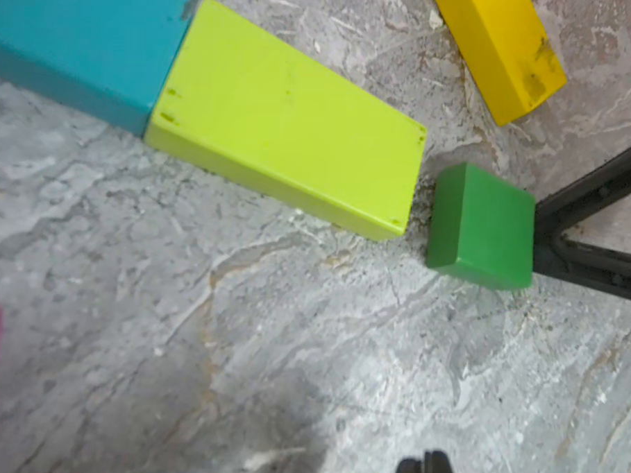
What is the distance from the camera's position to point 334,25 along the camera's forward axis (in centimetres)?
13.1

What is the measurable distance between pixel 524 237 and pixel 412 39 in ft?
0.222

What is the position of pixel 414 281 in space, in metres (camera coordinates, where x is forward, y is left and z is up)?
(0.131, -0.029, -0.012)

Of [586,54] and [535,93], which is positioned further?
[586,54]

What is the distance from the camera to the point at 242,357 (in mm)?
110

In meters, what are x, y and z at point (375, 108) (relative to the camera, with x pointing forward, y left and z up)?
(0.115, -0.015, 0.030)

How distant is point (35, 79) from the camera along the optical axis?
3.71 inches

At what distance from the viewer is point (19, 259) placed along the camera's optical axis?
0.098m

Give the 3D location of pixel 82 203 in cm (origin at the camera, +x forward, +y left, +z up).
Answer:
(10.3, 4.3, 0.6)

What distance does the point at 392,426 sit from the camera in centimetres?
12.2

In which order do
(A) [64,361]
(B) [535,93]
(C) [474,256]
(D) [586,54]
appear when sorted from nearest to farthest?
(A) [64,361]
(C) [474,256]
(B) [535,93]
(D) [586,54]

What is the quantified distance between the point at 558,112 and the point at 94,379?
168 mm

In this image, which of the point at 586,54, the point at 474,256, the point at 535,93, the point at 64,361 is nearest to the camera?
the point at 64,361

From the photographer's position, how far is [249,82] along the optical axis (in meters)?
0.103

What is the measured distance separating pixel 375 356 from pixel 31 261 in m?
0.074

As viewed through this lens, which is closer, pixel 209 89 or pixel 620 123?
pixel 209 89

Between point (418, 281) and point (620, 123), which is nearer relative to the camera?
point (418, 281)

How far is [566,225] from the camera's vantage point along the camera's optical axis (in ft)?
0.429

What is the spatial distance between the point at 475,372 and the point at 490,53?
9.4 centimetres

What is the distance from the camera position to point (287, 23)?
12.5 cm

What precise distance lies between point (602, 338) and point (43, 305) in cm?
17.1

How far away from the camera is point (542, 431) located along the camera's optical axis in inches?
5.64

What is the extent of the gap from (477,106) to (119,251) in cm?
11.2
